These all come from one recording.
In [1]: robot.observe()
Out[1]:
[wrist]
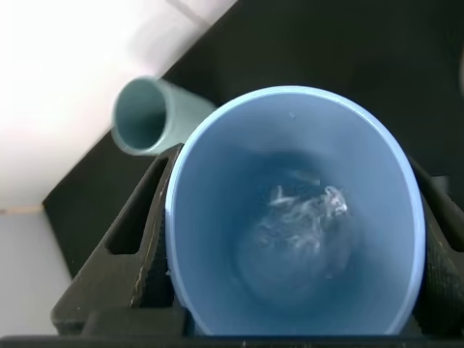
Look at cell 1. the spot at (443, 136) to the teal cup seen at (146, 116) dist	28.8 cm
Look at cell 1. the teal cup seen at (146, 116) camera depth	34.2 cm
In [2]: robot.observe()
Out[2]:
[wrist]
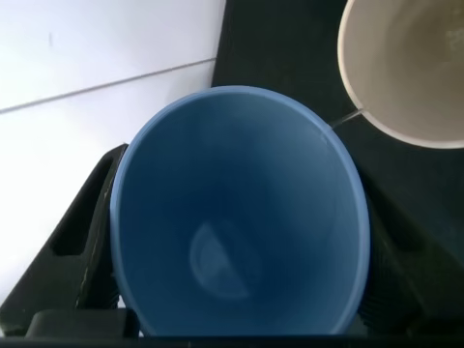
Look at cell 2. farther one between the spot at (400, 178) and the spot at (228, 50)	The spot at (228, 50)
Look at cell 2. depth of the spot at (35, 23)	28.9 cm
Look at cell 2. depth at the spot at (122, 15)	32.9 cm
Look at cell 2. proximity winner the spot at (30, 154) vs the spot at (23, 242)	The spot at (30, 154)
